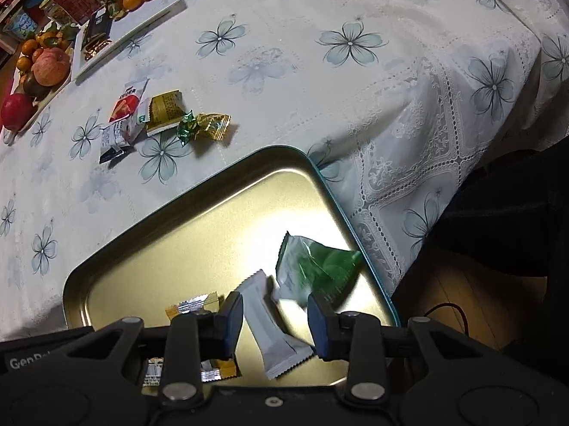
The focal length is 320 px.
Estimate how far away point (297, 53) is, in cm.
33.8
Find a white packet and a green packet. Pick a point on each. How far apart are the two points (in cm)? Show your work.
White packet: pixel (275, 339), depth ≈ 23.5 cm
Green packet: pixel (311, 268), depth ≈ 23.9 cm
Gap across the image ≈ 6.2 cm
Depth gap = 23.9 - 23.5 = 0.4 cm
Straight-line distance = √(gap across the image² + depth gap²) = √(6.2² + 0.4²) = 6.2 cm
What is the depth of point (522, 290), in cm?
44.1
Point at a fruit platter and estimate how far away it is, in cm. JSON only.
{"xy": [40, 68], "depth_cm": 44.7}
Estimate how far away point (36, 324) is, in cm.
37.1
